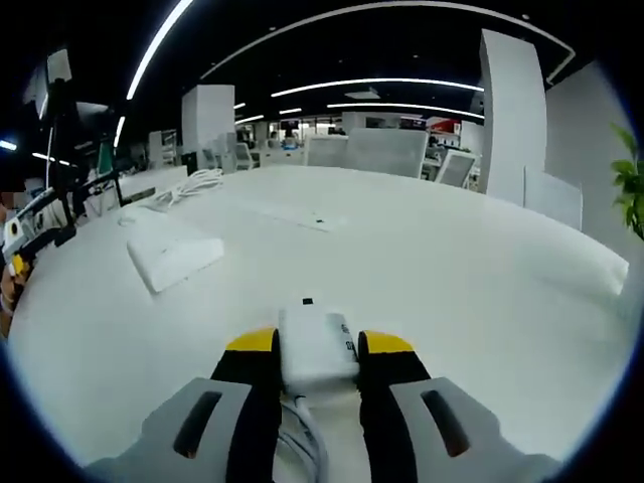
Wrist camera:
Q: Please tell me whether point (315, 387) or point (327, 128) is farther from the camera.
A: point (327, 128)
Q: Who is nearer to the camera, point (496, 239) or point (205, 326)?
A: point (205, 326)
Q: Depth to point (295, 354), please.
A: about 8.7 centimeters
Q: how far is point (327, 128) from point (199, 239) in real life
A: about 527.0 centimeters
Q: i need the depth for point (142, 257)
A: about 18.5 centimeters
